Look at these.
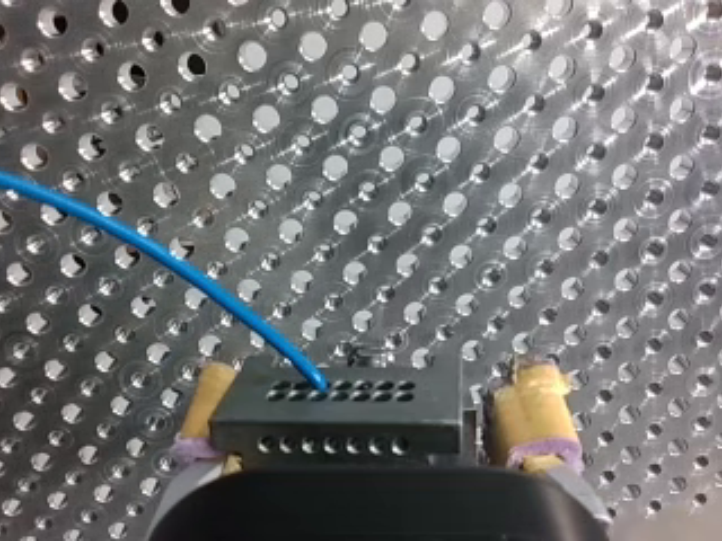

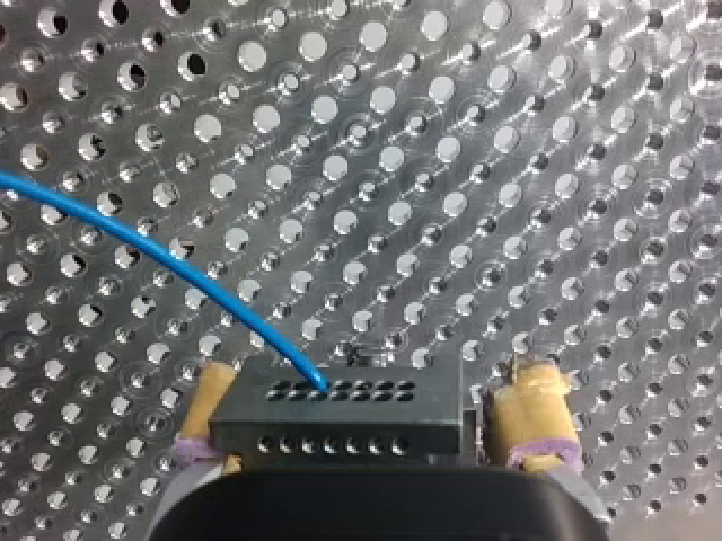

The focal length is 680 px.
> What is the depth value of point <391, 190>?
Relative to the camera, point <391, 190> sits at a depth of 0.243 m.
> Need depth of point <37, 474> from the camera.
The estimated depth of point <37, 474> from the camera is 0.281 m.
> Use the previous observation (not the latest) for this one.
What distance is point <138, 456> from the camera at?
Measured from the camera, point <138, 456> is 0.280 m away.
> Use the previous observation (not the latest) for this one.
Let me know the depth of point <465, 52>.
Point <465, 52> appears at a camera distance of 0.227 m.
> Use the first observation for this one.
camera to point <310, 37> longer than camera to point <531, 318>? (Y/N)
N
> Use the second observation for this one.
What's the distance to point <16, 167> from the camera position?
The depth of point <16, 167> is 0.236 m.
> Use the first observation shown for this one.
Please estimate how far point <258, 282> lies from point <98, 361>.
The distance separating point <258, 282> and point <98, 361> is roughly 0.071 m.
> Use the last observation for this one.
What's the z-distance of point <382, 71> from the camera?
Relative to the camera, point <382, 71> sits at a depth of 0.228 m.
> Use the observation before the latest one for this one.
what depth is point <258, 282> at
Seen from the camera, point <258, 282> lies at a depth of 0.255 m.
